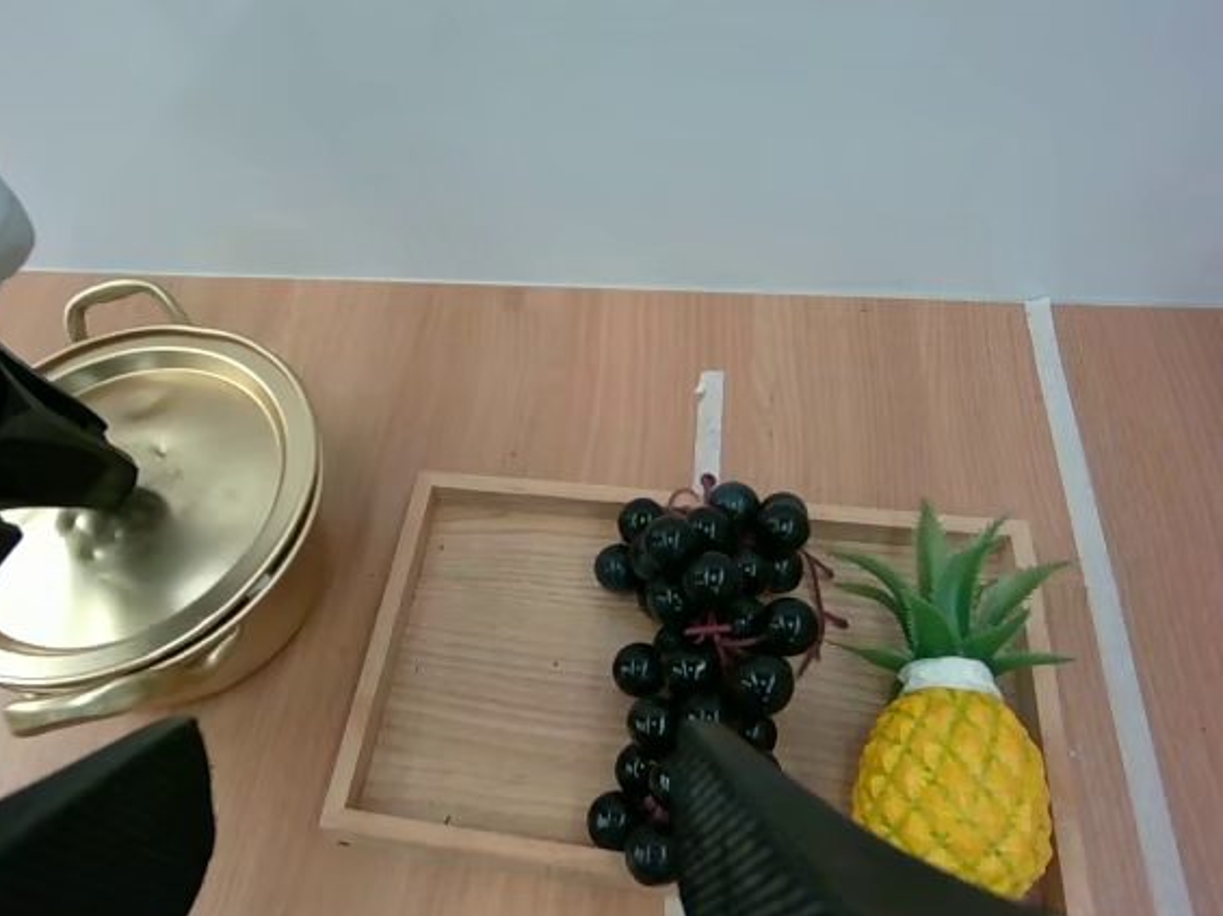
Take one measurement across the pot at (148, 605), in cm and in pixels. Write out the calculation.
Physical size ≈ 17.9 cm
Edges: (13, 732), (259, 347)
Apparent size = √((259 − 13)² + (732 − 347)²) = 457 px
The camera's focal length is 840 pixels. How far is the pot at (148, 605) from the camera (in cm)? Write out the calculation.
Distance from the camera = focal length × physical size ÷ apparent size = 840 × 17.9 ÷ 457 = 32.9 cm
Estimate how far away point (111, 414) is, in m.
0.36
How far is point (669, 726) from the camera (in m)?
0.29
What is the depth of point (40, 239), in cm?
50.4
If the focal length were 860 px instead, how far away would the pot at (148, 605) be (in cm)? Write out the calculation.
Distance from the camera = focal length × physical size ÷ apparent size = 860 × 17.9 ÷ 457 = 33.7 cm
